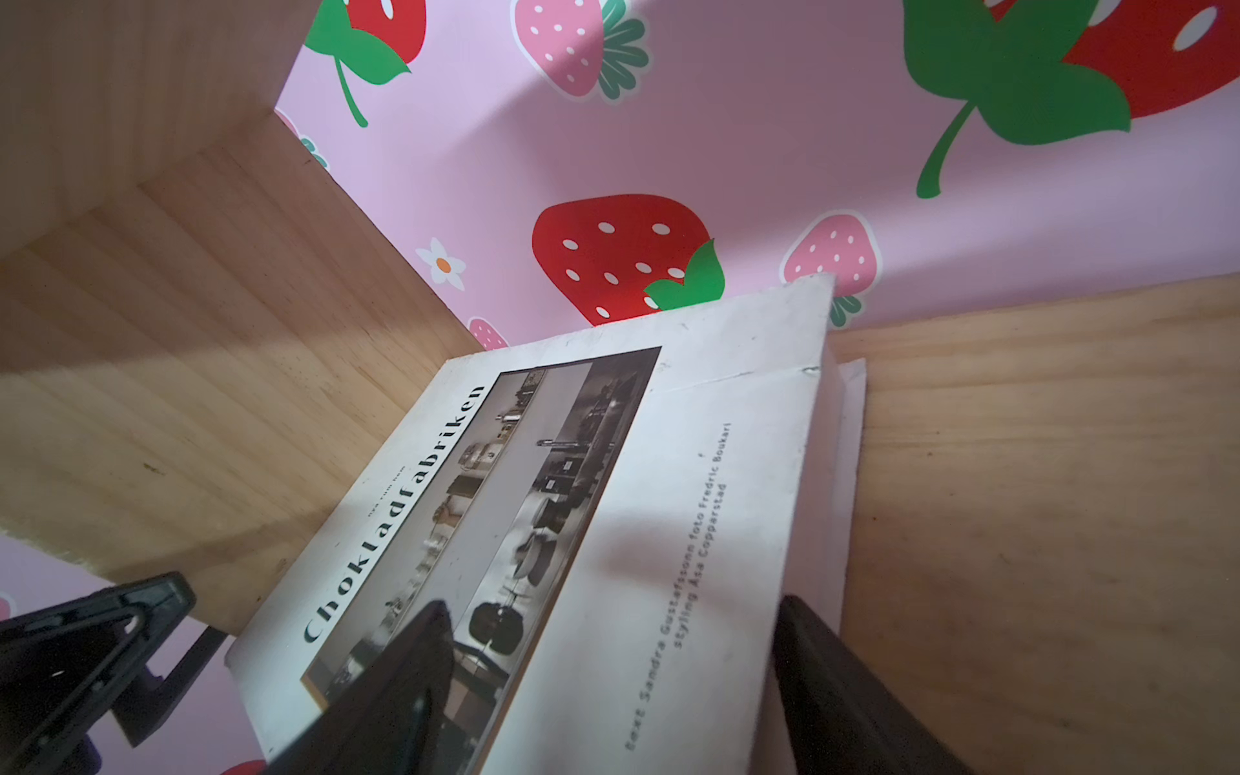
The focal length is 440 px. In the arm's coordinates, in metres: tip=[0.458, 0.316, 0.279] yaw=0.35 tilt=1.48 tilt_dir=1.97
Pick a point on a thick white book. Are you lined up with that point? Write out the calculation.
Thick white book: at (591, 482)
Spot straight below the gripper: (637, 654)
Gap right in the picture ≈ -0.010 m
Gap up in the picture ≈ 0.051 m
Picture right, in the arm's axes = (cos(yaw), sin(yaw)) = (cos(0.35), sin(0.35)) = (0.939, 0.343)
Picture up, in the arm's axes = (-sin(yaw), cos(yaw)) = (-0.343, 0.939)
Move = gap right * picture right + gap up * picture up = -0.010 * (0.939, 0.343) + 0.051 * (-0.343, 0.939) = (-0.027, 0.044) m
Goal = tip + move = (0.458, 0.316) + (-0.027, 0.044) = (0.431, 0.360) m
Length of the move = sqrt((-0.027)^2 + 0.044^2) = 0.052 m
Lined up (within 0.02 m)? 0.052 >= 0.02, so no
